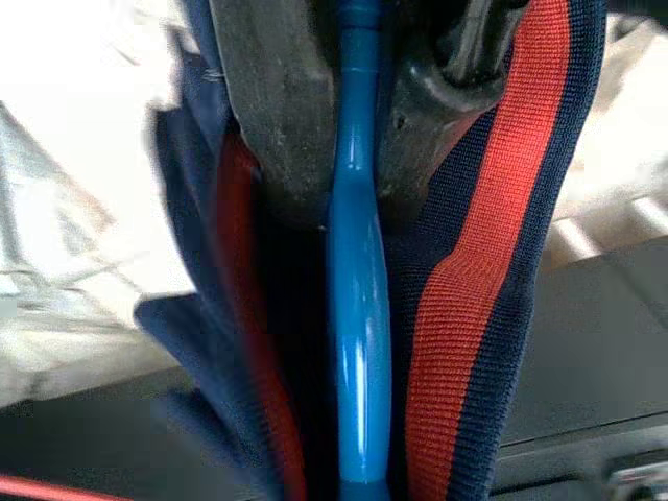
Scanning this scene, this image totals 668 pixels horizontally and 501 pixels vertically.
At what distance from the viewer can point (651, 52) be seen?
0.802 meters

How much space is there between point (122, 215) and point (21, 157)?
8.27 inches

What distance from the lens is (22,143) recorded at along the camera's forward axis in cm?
80.7

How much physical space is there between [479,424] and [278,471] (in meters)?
0.036

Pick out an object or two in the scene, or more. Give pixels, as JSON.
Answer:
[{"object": "blue hanger", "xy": [358, 302]}]

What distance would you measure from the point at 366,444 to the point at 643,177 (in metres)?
1.193

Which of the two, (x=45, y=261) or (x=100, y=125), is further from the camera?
(x=45, y=261)

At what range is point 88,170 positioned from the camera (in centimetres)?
85.1

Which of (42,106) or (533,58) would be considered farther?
(42,106)

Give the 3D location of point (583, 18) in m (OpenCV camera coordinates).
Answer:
(0.057, -0.054, 0.094)

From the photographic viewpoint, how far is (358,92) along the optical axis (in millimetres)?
62

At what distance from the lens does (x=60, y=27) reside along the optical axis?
68.3 centimetres

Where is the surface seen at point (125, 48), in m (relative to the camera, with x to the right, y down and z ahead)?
(-0.359, -0.356, 0.711)

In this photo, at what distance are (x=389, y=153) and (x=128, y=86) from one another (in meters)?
0.837

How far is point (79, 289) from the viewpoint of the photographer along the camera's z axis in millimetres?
1048

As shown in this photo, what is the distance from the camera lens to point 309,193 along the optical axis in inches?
2.89

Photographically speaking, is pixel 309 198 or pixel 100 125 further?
pixel 100 125

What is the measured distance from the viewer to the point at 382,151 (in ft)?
0.221
